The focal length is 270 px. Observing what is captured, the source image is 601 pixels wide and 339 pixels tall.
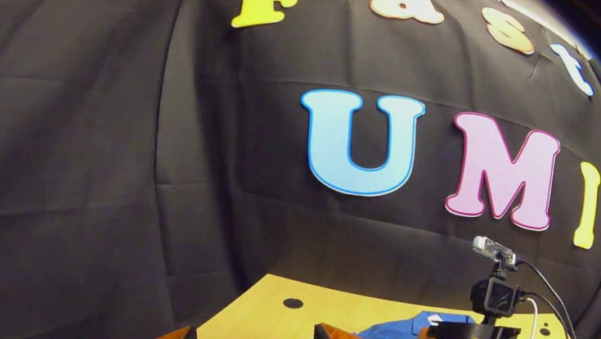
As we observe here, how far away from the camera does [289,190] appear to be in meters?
0.775

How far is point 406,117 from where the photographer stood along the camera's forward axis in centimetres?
66.3

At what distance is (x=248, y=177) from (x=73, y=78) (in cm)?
65.5

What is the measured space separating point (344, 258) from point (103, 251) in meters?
0.719

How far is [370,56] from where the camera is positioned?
68.6 cm

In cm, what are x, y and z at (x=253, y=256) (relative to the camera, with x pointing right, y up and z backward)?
(-15.9, -33.7, -83.6)

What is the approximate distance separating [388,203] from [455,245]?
0.245 metres

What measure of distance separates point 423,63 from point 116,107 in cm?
89.1

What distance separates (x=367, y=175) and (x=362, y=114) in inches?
7.53

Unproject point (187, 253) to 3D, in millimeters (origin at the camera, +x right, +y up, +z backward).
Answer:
(-380, -315, -779)

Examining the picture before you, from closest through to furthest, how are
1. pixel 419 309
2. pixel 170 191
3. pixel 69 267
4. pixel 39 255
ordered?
pixel 39 255, pixel 69 267, pixel 419 309, pixel 170 191

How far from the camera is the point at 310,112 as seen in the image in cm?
73.4

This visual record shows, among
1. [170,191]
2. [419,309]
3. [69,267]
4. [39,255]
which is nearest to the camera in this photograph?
[39,255]

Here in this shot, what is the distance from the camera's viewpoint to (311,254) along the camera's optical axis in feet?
2.512

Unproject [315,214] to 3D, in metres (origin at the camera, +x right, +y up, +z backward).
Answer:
(0.045, -0.149, -0.755)

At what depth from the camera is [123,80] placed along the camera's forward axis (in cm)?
62.9

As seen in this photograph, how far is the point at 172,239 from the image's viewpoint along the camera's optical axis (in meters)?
0.749

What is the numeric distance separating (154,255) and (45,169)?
46.6 centimetres

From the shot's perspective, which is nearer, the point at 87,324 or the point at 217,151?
the point at 87,324

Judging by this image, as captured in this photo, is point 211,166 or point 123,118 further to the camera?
point 211,166

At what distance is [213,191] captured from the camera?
33.04 inches

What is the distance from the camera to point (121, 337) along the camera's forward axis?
1.699 feet
